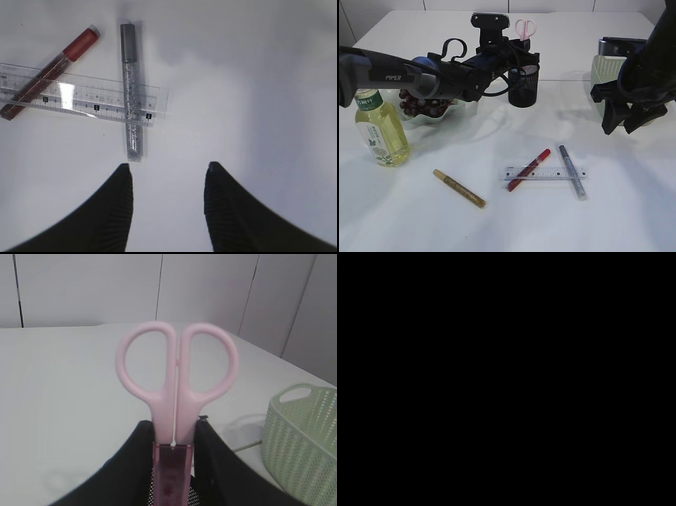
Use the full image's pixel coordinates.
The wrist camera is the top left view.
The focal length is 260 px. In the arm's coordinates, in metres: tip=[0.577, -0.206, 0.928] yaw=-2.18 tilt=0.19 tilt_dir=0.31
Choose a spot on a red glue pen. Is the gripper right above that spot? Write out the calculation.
Red glue pen: at (52, 65)
Spot straight below the gripper: (185, 101)
Error right in the image ≈ -0.124 m
Error up in the image ≈ 0.032 m
Image right, in the arm's axes = (cos(yaw), sin(yaw)) = (cos(-2.18), sin(-2.18)) = (-0.572, -0.820)
Image up, in the arm's axes = (-sin(yaw), cos(yaw)) = (0.820, -0.572)
Move = error right × image right + error up × image up = -0.124 × (-0.572, -0.820) + 0.032 × (0.820, -0.572) = (0.097, 0.083) m
New position = tip + move = (0.577, -0.206) + (0.097, 0.083) = (0.674, -0.123) m
Length of the move = √(0.097² + 0.083²) = 0.128 m
Lined up (within 0.02 m)? 0.128 ≥ 0.02, so no
